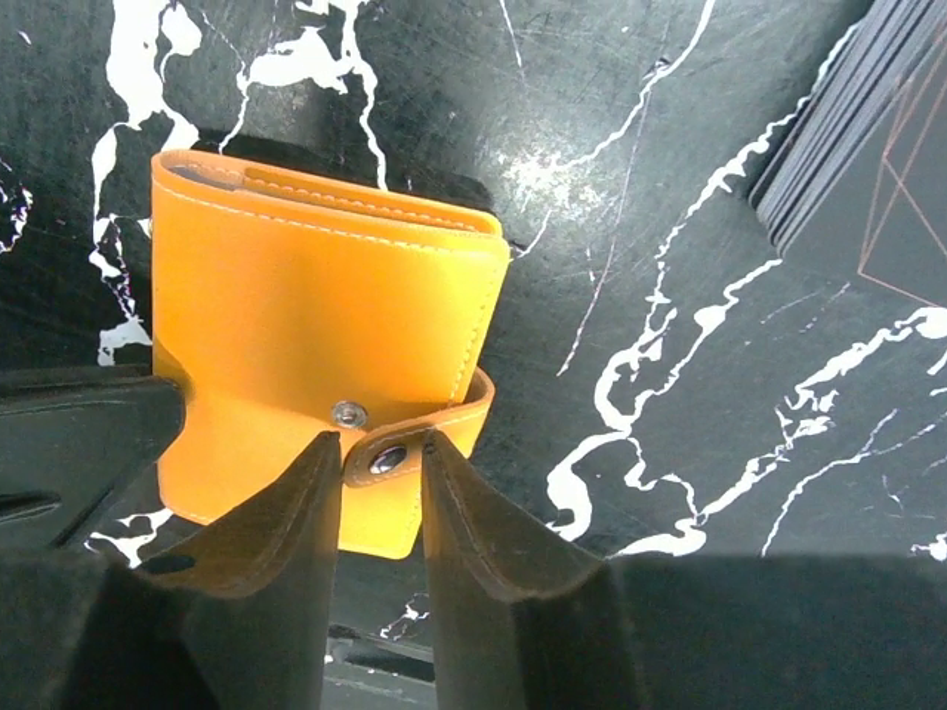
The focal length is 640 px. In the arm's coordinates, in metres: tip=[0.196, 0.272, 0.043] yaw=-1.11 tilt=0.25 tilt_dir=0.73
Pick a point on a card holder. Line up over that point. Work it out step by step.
Card holder: at (327, 280)
Spot straight below the gripper: (379, 443)
Offset right in the picture ≈ -0.010 m
Offset up in the picture ≈ 0.038 m
Picture right, in the arm's axes = (cos(yaw), sin(yaw)) = (cos(-1.11), sin(-1.11)) = (0.445, -0.896)
Picture up, in the arm's axes = (-sin(yaw), cos(yaw)) = (0.896, 0.445)
Move = offset right × picture right + offset up × picture up = -0.010 × (0.445, -0.896) + 0.038 × (0.896, 0.445) = (0.030, 0.026) m
Target = tip + move = (0.196, 0.272) + (0.030, 0.026) = (0.226, 0.298) m
Distance to move = √(0.030² + 0.026²) = 0.040 m
Lined up before the move (within 0.02 m)? 0.040 ≥ 0.02, so no
